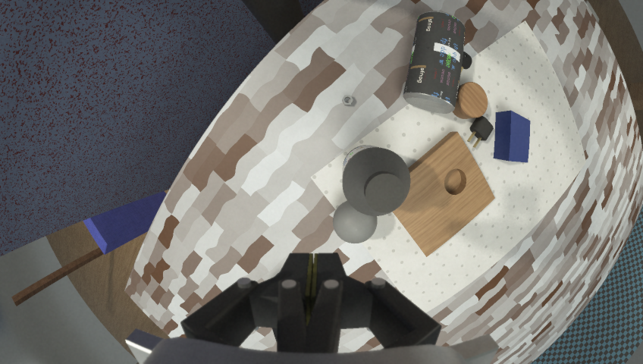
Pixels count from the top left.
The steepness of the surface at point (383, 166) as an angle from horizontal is 55 degrees.
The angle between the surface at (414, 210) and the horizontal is 0 degrees.
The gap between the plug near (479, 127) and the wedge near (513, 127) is 0.7in.
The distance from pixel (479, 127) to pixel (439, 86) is 3.9in.
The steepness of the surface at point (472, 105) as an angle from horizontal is 0 degrees.
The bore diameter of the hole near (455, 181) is 1.4in.
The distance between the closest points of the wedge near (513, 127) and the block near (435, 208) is 1.6in.
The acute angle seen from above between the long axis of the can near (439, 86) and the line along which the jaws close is 76 degrees.
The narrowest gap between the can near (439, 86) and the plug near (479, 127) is 1.9in.
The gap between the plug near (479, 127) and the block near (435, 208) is 0.4in.
